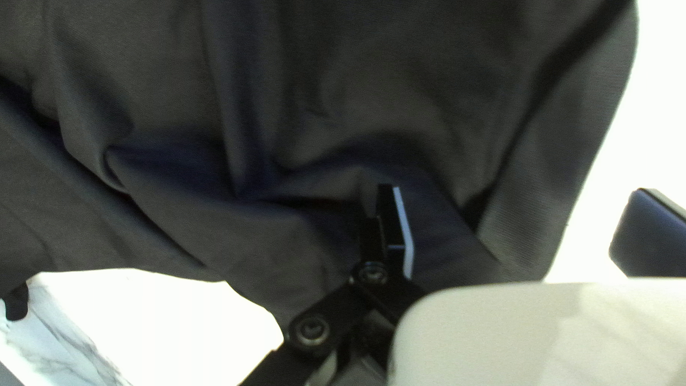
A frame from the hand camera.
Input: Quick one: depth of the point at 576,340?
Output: approximately 0.071 metres
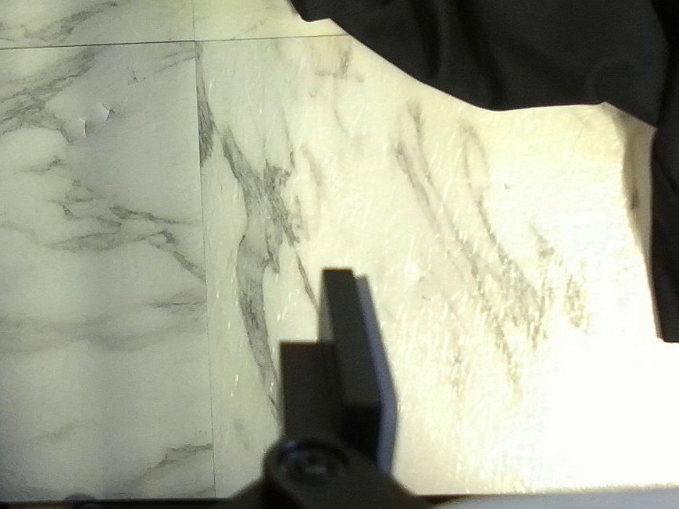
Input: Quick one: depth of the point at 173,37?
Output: approximately 0.545 metres
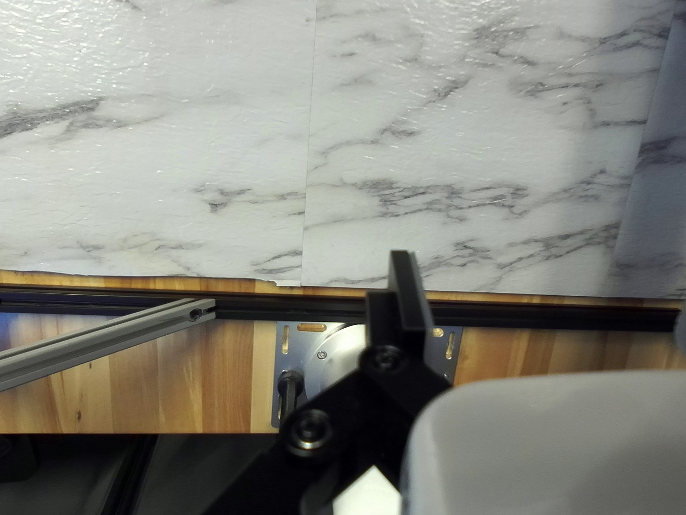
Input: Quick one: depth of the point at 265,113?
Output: approximately 0.428 metres
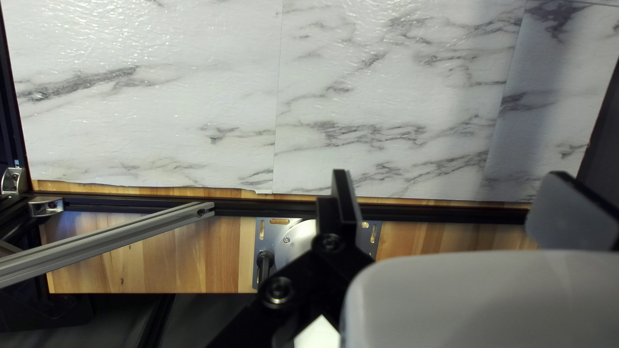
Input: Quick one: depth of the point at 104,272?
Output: approximately 0.499 metres
